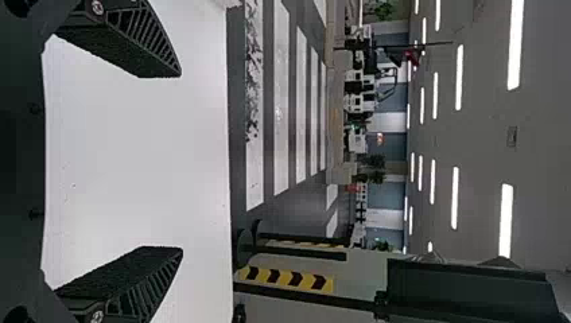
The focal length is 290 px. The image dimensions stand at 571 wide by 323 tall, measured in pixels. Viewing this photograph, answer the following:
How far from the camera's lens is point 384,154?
1369.2cm

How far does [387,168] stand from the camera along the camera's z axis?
536.86 inches

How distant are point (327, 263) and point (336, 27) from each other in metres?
5.948

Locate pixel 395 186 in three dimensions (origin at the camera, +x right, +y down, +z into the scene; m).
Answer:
(4.984, 1.243, 13.855)

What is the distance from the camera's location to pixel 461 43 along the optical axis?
5780 mm

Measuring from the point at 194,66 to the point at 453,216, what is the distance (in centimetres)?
653.1

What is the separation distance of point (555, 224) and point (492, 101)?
7.106 feet

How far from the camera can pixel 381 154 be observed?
13699mm

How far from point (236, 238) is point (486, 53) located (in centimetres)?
462.6

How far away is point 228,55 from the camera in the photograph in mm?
2238

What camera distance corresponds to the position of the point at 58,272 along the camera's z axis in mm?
334

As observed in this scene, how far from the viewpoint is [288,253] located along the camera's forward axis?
2396 mm

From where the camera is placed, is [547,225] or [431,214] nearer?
[547,225]

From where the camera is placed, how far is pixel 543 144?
2.883m

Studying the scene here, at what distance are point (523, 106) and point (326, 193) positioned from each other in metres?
4.128

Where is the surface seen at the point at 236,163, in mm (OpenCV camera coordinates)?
(-441, 27, 2408)

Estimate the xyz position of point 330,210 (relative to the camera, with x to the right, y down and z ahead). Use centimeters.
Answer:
(102.4, 127.7, 741.0)

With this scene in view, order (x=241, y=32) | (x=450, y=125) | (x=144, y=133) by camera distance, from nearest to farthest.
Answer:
(x=144, y=133)
(x=241, y=32)
(x=450, y=125)

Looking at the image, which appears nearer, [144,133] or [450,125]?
[144,133]

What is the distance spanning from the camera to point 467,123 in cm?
522.7

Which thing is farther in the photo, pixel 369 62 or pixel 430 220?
pixel 369 62

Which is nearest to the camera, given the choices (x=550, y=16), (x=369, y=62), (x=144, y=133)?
(x=144, y=133)

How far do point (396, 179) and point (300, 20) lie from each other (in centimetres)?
1117.0
